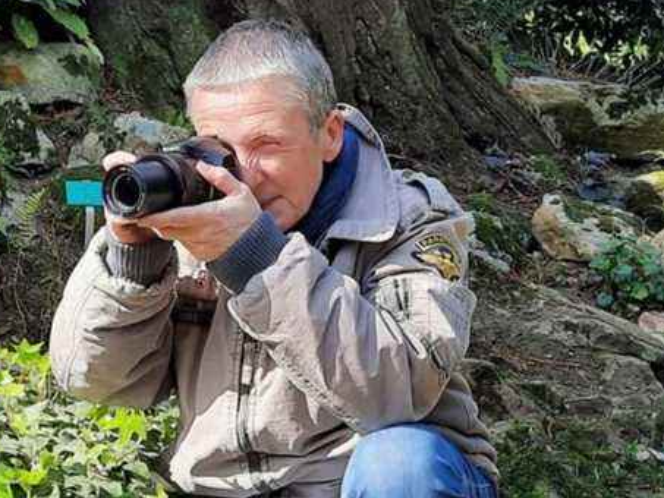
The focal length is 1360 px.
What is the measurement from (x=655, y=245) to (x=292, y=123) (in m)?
5.03

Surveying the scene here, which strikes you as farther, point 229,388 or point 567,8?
point 567,8

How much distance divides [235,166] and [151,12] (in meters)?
4.02

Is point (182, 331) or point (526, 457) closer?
point (182, 331)

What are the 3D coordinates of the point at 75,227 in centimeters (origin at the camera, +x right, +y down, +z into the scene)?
(-92, -8, 486)

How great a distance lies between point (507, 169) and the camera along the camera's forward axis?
25.5 feet

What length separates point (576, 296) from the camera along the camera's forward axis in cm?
673

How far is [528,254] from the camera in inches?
275

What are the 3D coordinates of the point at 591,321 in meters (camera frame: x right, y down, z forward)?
(1.18, 0.33, 6.19)

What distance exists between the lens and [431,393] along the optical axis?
7.84ft

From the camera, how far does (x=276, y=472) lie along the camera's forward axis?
8.23 feet

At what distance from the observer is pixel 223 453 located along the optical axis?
250 cm

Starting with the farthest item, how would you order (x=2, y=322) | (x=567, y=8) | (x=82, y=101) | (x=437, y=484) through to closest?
(x=567, y=8) → (x=82, y=101) → (x=2, y=322) → (x=437, y=484)

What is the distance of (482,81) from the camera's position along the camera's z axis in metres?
8.08

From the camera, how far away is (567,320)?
6.16 metres

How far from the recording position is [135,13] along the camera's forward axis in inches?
242

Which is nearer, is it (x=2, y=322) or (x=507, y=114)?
(x=2, y=322)

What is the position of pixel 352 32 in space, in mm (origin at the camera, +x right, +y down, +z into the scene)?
(105, -1109, 6997)

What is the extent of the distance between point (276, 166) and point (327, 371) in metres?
0.40

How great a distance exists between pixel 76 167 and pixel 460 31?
430 cm

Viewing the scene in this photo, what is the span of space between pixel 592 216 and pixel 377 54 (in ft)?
4.73

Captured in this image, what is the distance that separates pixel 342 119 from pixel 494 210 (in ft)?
14.9

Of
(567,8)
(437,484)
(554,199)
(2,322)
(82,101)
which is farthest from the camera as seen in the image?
(567,8)
